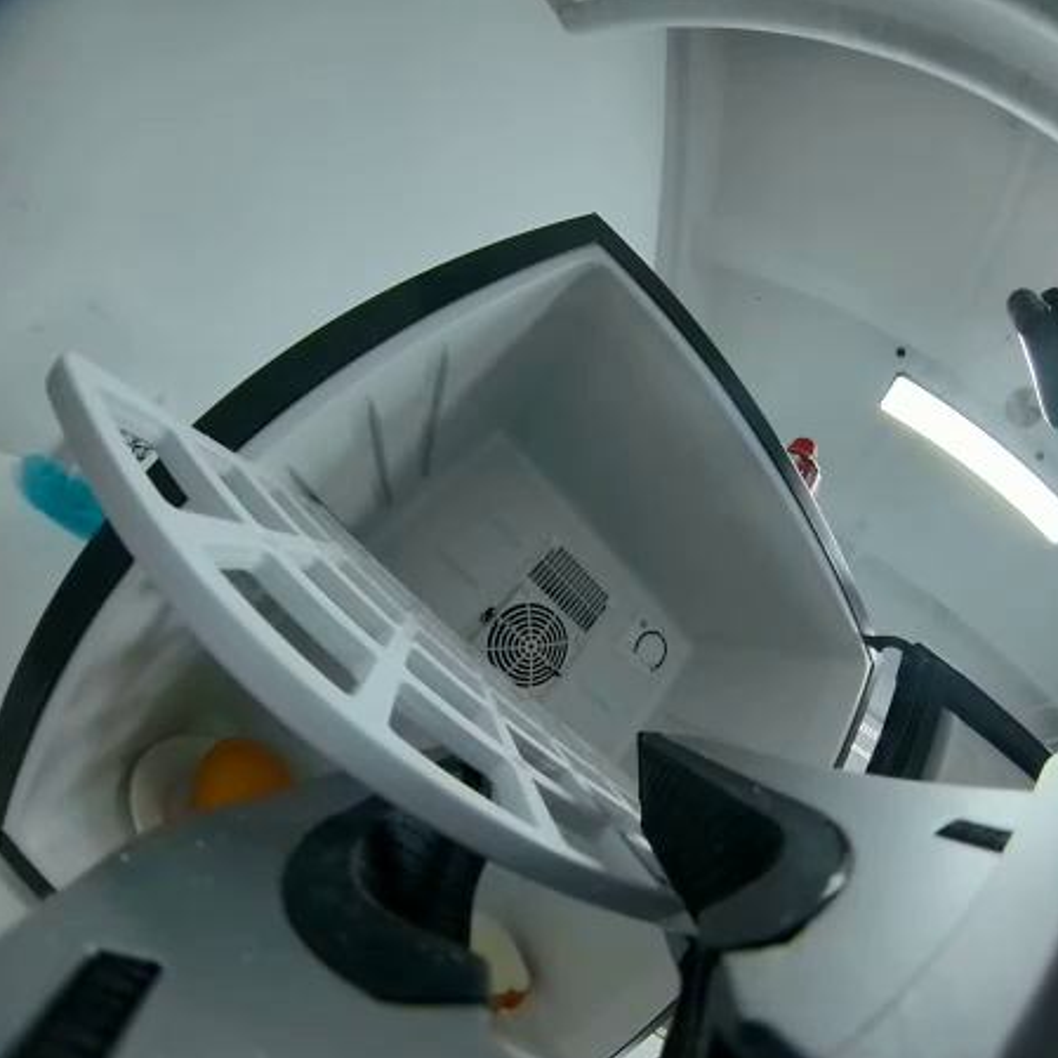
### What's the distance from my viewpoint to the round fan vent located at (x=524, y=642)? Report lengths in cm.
32.4 cm

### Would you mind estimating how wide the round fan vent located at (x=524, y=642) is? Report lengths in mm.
75 mm

